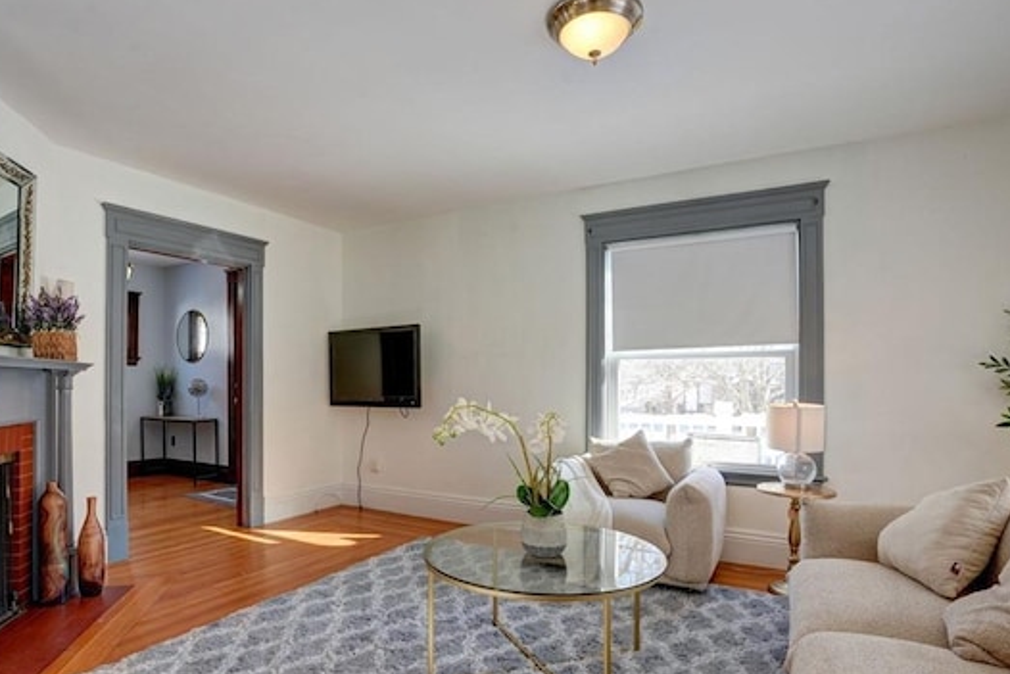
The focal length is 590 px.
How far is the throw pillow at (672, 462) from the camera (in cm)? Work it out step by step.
Edge pixels: (676, 439), (676, 483)
True size ≈ 27.3 cm
Apparent size = 483 - 439 = 44 px
Distance from the camera = focal length · true size / apparent size = 590 · 27.3 / 44 = 366.1 cm
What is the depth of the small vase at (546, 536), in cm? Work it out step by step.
Edge pixels: (544, 516), (544, 560)
True size ≈ 17.0 cm
Apparent size = 560 - 516 = 44 px
Distance from the camera = focal length · true size / apparent size = 590 · 17.0 / 44 = 228.0 cm
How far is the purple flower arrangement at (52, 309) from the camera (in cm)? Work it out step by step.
Edge pixels: (22, 315), (83, 315)
True size ≈ 30.5 cm
Apparent size = 83 - 22 = 61 px
Distance from the camera = focal length · true size / apparent size = 590 · 30.5 / 61 = 295.0 cm
